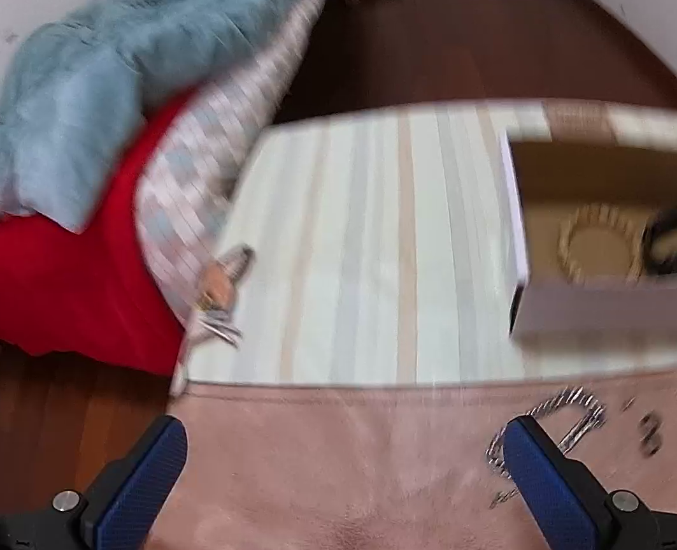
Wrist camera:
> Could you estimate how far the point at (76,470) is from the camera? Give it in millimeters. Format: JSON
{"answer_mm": 771}
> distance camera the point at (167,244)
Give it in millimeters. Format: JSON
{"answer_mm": 397}
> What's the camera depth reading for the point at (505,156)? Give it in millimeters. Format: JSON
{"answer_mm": 227}
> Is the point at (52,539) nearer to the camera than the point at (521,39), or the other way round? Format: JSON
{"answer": "point at (52,539)"}
